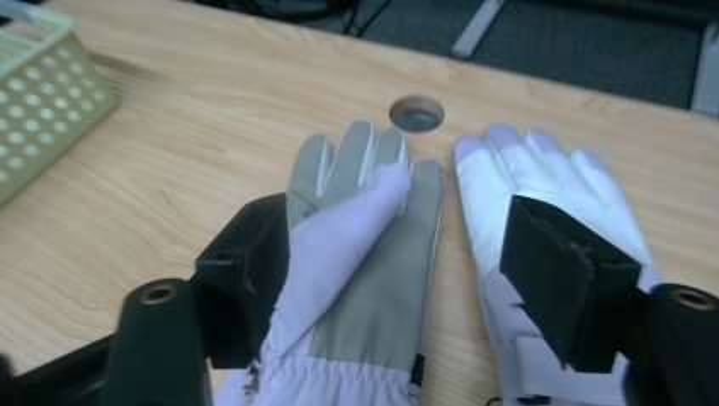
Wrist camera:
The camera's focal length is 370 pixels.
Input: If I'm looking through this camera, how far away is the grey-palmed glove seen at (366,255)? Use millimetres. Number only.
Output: 231
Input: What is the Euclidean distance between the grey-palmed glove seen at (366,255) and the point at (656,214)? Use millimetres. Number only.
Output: 212
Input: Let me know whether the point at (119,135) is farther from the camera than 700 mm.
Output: no
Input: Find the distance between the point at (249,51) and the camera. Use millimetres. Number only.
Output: 406
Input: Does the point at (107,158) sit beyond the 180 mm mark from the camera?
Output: yes
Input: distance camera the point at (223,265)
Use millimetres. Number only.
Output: 66
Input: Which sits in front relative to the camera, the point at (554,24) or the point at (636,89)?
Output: point at (636,89)
